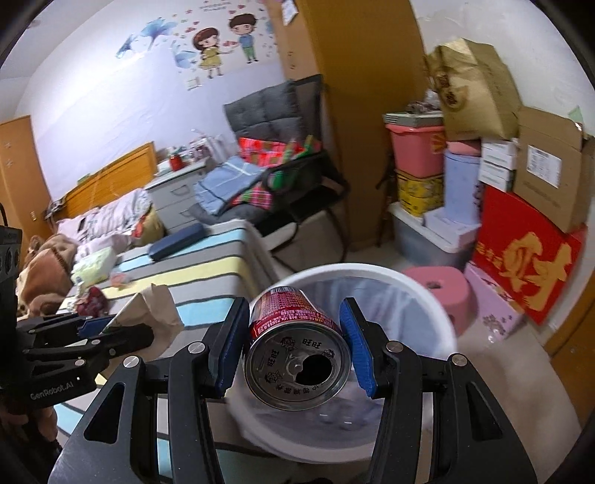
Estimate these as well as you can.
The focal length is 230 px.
### Please identify which of the point at (126, 153) and the point at (327, 303) is nearest the camera. Answer in a sentence.
It looks like the point at (327, 303) is nearer.

### Depth to the point at (419, 101), please. Tell me briefly.
About 0.747 m from the camera.

### the point at (281, 66) or the point at (442, 375) nearer to camera
Answer in a sentence.
That would be the point at (442, 375).

### please estimate depth for the point at (228, 355)
Answer in a sentence.
Its depth is about 0.077 m.

